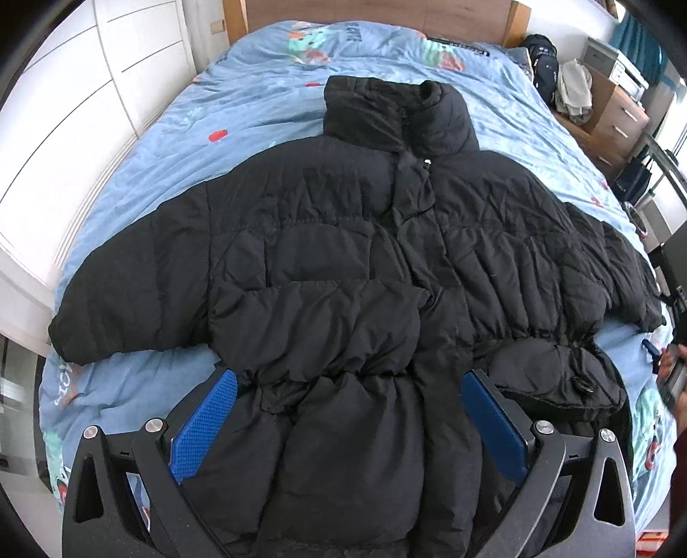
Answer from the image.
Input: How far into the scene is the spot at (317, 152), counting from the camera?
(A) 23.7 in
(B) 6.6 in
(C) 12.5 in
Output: C
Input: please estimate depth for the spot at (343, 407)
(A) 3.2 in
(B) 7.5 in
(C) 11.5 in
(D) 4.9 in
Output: B
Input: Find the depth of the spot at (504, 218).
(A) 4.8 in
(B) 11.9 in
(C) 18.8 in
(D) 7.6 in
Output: B
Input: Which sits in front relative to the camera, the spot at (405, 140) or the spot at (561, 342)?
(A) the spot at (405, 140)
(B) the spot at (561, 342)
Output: B
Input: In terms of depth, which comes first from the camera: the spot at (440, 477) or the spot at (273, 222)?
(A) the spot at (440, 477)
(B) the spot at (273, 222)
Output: A
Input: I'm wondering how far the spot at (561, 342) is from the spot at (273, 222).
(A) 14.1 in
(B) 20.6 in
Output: A
